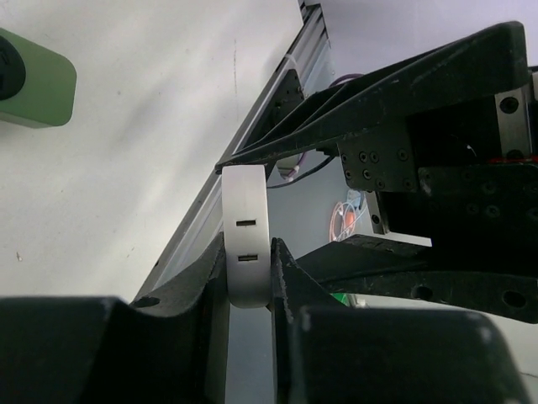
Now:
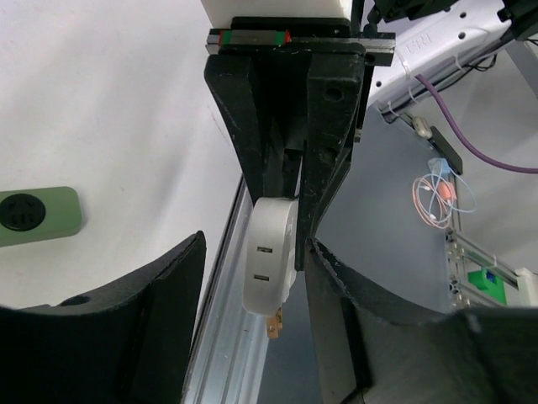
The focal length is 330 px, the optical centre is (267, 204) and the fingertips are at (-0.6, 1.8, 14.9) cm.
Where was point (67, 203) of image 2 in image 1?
[60, 85]
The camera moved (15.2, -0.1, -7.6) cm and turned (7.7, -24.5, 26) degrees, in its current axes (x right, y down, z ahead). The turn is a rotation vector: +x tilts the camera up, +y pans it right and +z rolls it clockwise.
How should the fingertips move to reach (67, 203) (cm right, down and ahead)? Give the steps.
Same point in image 1: (60, 85)
Lens distortion: small
With the camera's turn undone = (60, 85) rotated by (-7.7, 24.5, -26) degrees = (206, 202)
Disparity in x = 206 − 67 = 139 px
Pixels from centre = 206 − 267 = -61 px
Depth = (focal length × move right − pixels from centre × move ahead) / disparity = (330 × 15.2 − (-61) × (-7.6)) / 139 = (5016 − 463.6) / 139 = 4552.4 / 139 = 32.8 cm
Right of the camera ≈ -20.1 cm
Down from the camera ≈ -0.1 cm
From the fingertips = (right, down, depth) − fingertips = (-20.1, -0.1, 32.8) − (-0.6, 1.8, 14.9) = (-19.5, -1.9, 17.9) cm
If I closed now, would that point be between the fingertips? no
